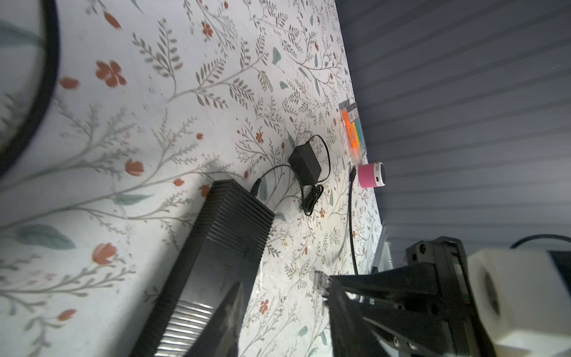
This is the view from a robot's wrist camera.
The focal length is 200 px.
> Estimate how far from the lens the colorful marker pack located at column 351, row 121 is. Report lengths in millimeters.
497 millimetres.
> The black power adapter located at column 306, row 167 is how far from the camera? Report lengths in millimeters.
286 millimetres.
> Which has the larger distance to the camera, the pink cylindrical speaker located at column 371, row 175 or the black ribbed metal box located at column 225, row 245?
The pink cylindrical speaker.
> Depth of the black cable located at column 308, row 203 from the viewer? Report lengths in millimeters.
312 millimetres.
